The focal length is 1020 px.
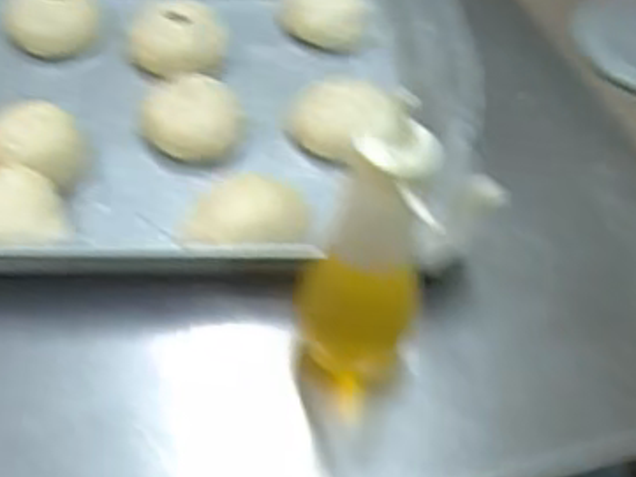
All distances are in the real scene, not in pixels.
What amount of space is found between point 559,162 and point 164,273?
1.177ft

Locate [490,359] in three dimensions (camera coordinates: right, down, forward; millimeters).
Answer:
(122, 86, 741)

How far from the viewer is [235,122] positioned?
2.767 feet

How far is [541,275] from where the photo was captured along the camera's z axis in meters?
0.798

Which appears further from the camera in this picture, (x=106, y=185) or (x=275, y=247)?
(x=106, y=185)

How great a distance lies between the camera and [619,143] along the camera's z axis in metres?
0.922

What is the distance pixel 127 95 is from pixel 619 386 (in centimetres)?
45.6

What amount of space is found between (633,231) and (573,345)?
0.144 meters

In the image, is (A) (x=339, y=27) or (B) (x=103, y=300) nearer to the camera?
(B) (x=103, y=300)

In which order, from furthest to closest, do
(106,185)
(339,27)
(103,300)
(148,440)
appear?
(339,27), (106,185), (103,300), (148,440)

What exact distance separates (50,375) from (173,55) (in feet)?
1.116

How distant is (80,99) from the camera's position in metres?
0.862

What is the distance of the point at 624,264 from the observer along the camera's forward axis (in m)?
0.824

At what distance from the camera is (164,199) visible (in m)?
0.808

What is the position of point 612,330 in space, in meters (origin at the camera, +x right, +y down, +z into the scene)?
(0.214, 0.067, 0.773)

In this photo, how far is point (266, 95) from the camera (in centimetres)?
89.7

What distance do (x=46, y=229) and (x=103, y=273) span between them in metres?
0.052

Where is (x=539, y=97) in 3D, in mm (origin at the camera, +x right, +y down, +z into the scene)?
(198, -127, 938)

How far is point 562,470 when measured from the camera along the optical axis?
2.218 ft

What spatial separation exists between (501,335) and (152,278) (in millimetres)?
258

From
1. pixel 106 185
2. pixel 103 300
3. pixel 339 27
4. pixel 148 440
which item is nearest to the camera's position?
pixel 148 440

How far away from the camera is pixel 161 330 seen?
0.746m
